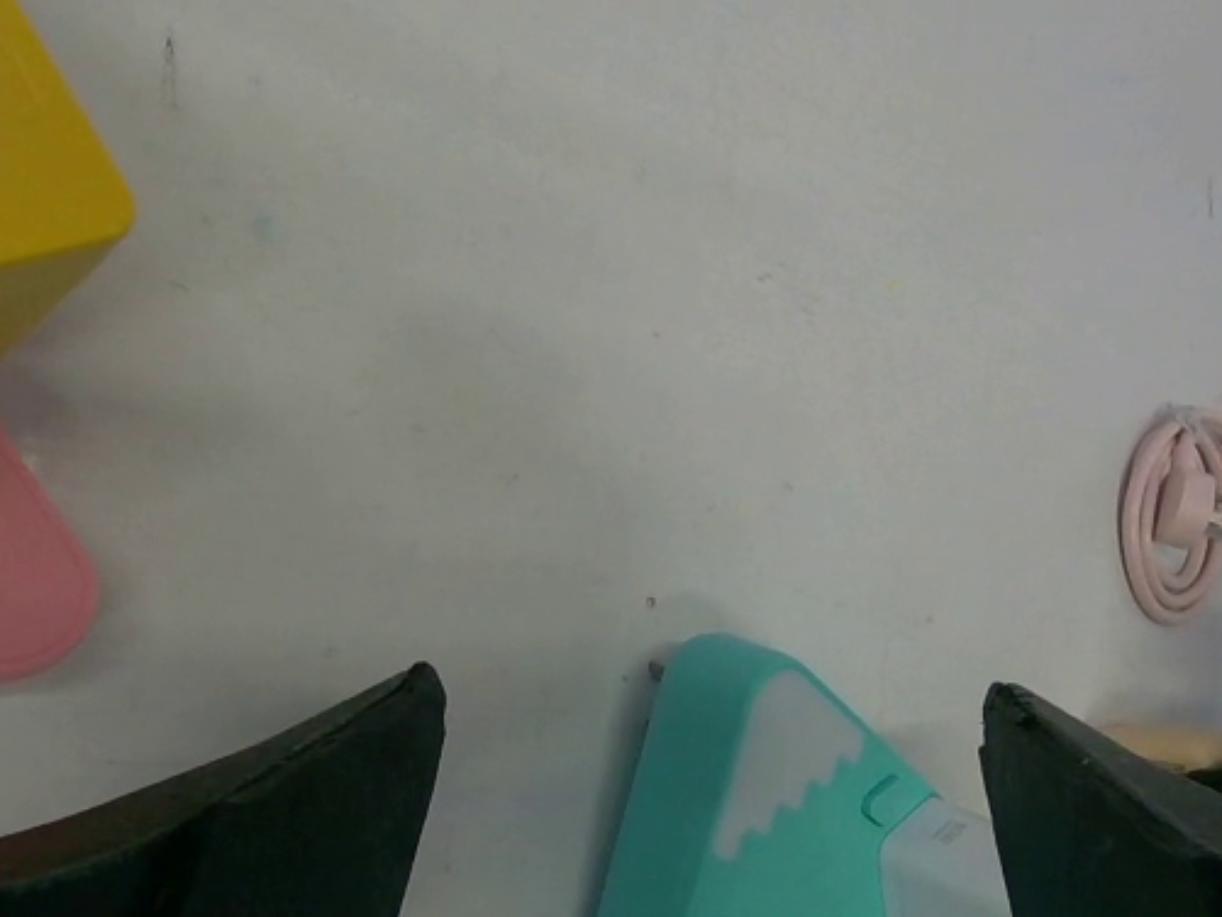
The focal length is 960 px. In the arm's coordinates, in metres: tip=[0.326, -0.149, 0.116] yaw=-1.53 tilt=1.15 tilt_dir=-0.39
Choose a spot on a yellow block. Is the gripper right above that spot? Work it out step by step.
Yellow block: pixel (50, 196)
Going straight down, the gripper lands at: (431, 690)
Error right in the picture ≈ -0.087 m
Error up in the picture ≈ 0.057 m
Picture right, in the arm's axes = (cos(yaw), sin(yaw)) = (cos(-1.53), sin(-1.53)) = (0.041, -0.999)
Picture up, in the arm's axes = (-sin(yaw), cos(yaw)) = (0.999, 0.041)
Move = error right · picture right + error up · picture up = -0.087 · (0.041, -0.999) + 0.057 · (0.999, 0.041) = (0.053, 0.089) m
New position = tip + move = (0.326, -0.149) + (0.053, 0.089) = (0.379, -0.060) m
Length of the move = √(0.053² + 0.089²) = 0.104 m
Lined up (within 0.02 m)? 0.104 ≥ 0.02, so no
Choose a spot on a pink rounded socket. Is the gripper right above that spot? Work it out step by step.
Pink rounded socket: pixel (32, 574)
Going straight down, the gripper lands at: (431, 690)
Error right in the picture ≈ -0.079 m
Error up in the picture ≈ 0.020 m
Picture right, in the arm's axes = (cos(yaw), sin(yaw)) = (cos(-1.53), sin(-1.53)) = (0.041, -0.999)
Picture up, in the arm's axes = (-sin(yaw), cos(yaw)) = (0.999, 0.041)
Move = error right · picture right + error up · picture up = -0.079 · (0.041, -0.999) + 0.020 · (0.999, 0.041) = (0.017, 0.080) m
New position = tip + move = (0.326, -0.149) + (0.017, 0.080) = (0.343, -0.069) m
Length of the move = √(0.017² + 0.080²) = 0.082 m
Lined up (within 0.02 m)? 0.082 ≥ 0.02, so no
